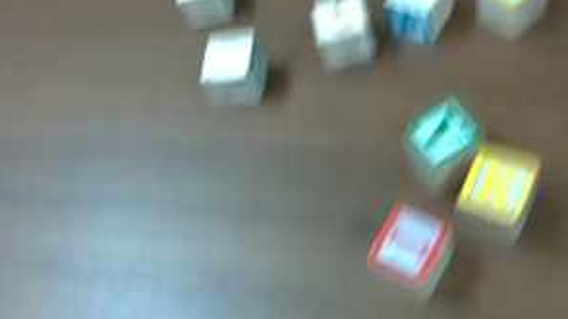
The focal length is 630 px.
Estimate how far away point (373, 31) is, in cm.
40.5
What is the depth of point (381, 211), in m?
0.343
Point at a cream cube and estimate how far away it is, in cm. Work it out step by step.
Location: (342, 10)
Edges: (316, 34), (370, 21)
Apparent size = sqrt((370 - 316)^2 + (34 - 21)^2) = 56 px
True size: about 3.3 cm
Depth = focal length * true size / apparent size = 630 * 3.3 / 56 = 37.1 cm
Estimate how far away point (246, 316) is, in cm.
33.2
